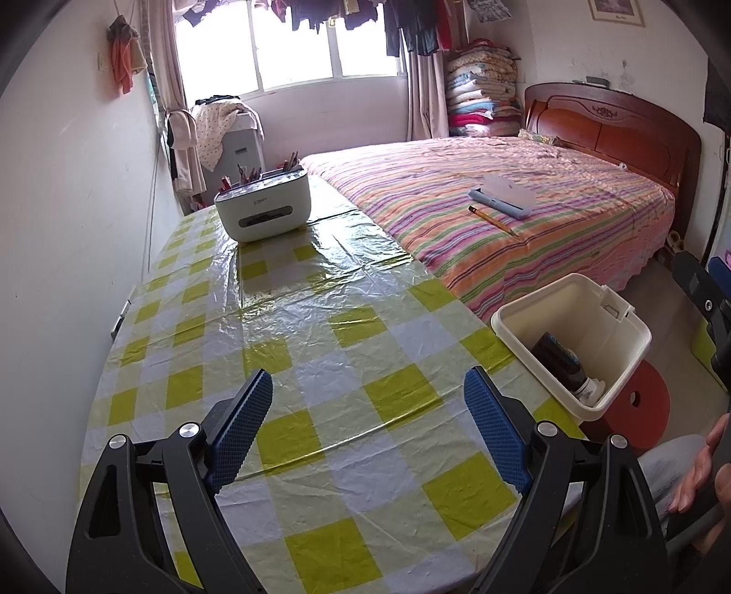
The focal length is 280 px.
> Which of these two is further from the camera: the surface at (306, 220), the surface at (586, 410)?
The surface at (306, 220)
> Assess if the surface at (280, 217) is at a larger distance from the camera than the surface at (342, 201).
Nope
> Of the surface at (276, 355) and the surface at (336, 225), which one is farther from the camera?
The surface at (336, 225)
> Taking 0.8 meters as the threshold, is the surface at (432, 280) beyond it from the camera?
Nope
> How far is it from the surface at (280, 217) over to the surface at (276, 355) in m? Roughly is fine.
0.33 meters
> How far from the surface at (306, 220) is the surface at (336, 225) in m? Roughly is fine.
0.06 meters
